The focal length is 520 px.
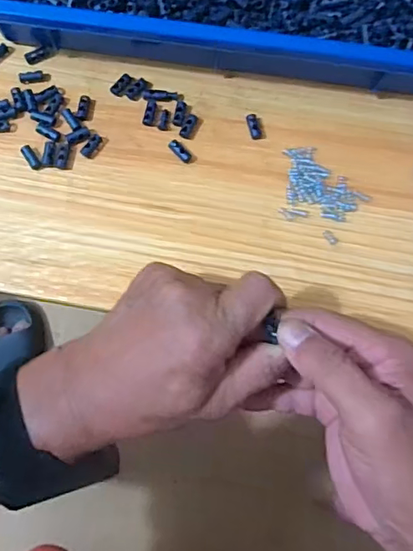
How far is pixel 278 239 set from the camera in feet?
1.202

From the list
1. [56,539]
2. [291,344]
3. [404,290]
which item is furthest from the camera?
[56,539]

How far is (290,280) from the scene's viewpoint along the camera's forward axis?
363mm

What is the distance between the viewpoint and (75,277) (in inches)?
13.89

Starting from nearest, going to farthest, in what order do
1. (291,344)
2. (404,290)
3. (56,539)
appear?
(291,344) < (404,290) < (56,539)

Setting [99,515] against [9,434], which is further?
[99,515]

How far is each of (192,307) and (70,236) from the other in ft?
0.446

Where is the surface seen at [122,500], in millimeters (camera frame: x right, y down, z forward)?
(-127, 323, 836)

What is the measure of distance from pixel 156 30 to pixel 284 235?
0.569 ft

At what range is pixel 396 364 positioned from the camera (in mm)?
281

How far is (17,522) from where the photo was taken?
829 millimetres

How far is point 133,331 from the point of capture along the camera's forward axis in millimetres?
283

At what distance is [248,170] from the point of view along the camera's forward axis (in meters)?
0.374

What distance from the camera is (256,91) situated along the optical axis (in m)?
0.391

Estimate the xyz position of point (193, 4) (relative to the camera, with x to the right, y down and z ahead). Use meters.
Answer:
(-0.009, -0.195, 0.350)

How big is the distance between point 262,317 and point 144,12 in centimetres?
22.7

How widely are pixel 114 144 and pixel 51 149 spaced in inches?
1.79

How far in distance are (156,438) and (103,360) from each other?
1.894 feet

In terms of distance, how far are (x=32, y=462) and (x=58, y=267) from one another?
0.399 feet

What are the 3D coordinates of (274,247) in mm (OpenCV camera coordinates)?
(46, -21, 366)

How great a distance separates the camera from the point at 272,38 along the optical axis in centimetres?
36.0

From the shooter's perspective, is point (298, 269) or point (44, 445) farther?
point (298, 269)

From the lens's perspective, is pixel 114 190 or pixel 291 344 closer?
pixel 291 344
